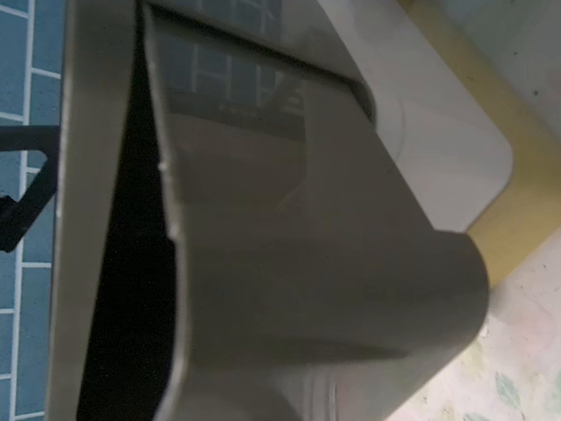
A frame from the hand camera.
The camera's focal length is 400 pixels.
Is it the surface at column 553, row 11 or the surface at column 401, row 151 that's farther from the camera?

From the camera's viewpoint, the farther of the surface at column 553, row 11 and the surface at column 401, row 151 is the surface at column 553, row 11.

Is it the surface at column 14, row 101 or the surface at column 317, row 96 that's farther from the camera?

From the camera's viewpoint, the farther of the surface at column 14, row 101 and the surface at column 317, row 96 is the surface at column 14, row 101.

Is it the surface at column 106, row 130 or the surface at column 57, row 246 that's farther from the camera?

From the camera's viewpoint, the farther of the surface at column 106, row 130 and the surface at column 57, row 246 is the surface at column 57, row 246.

For this image, determine the depth of the surface at column 467, row 158. (in centimeters)

Along the camera's viewing axis, the surface at column 467, row 158 is 13.3 centimeters out.

Please compute the straight-line distance between the surface at column 553, row 11 and the surface at column 317, row 96. (in centimeters)

The surface at column 553, row 11 and the surface at column 317, row 96 sit about 19.1 centimeters from each other.

Calculate the distance from the surface at column 106, row 130 to the surface at column 14, row 101. (in centimeters)

The surface at column 14, row 101 lies at a distance from the surface at column 106, row 130 of about 63.1 centimeters.

What's the distance between the surface at column 57, row 246 and the surface at column 467, row 158 (centimeters)?

Straight-line distance, the surface at column 57, row 246 to the surface at column 467, row 158: 12.5 centimeters.

